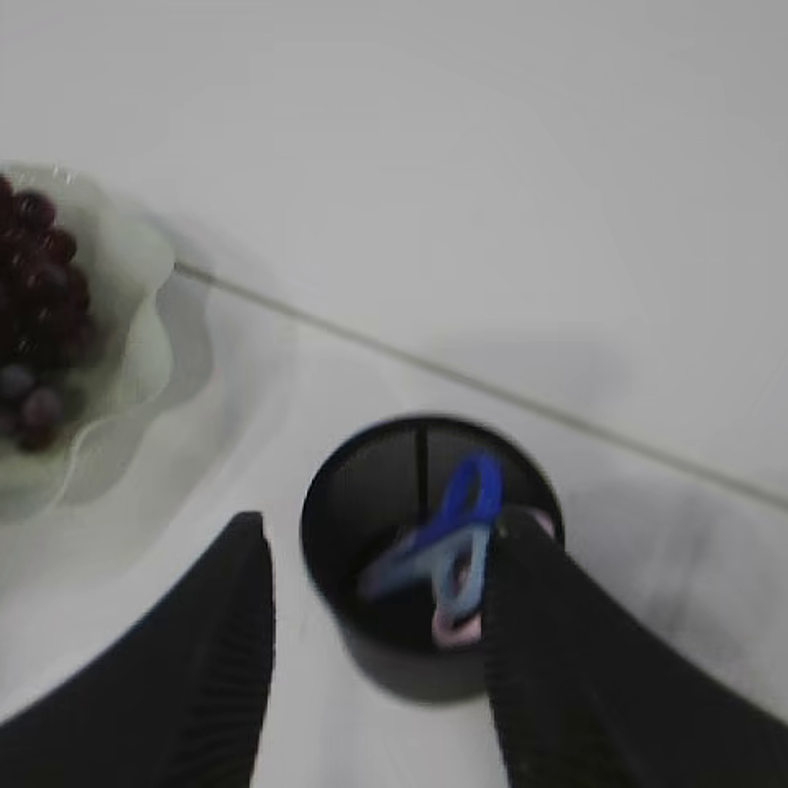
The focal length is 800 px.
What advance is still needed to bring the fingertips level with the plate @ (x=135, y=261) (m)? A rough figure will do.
Approximately 0.29 metres.
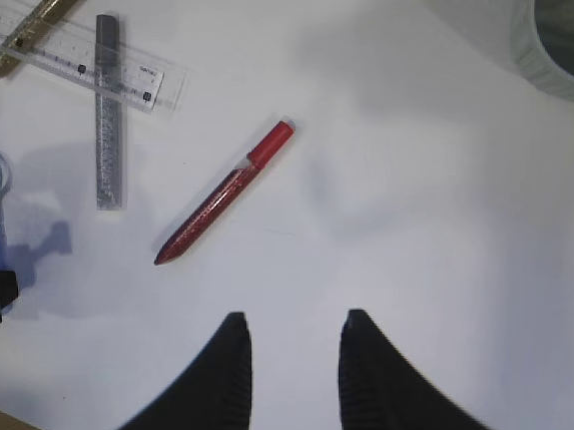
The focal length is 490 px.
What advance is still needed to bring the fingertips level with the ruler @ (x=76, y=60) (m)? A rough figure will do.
Approximately 0.26 metres.
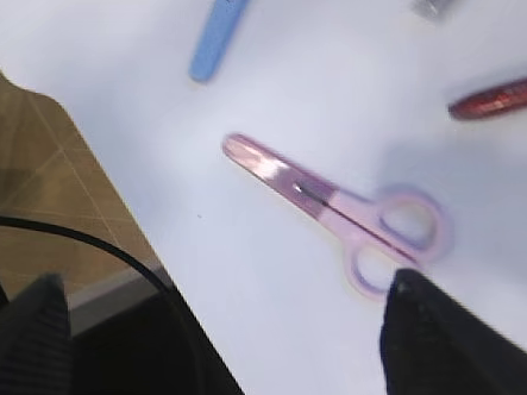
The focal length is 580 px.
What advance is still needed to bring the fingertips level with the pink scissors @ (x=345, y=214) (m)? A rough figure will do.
Approximately 0.15 metres.
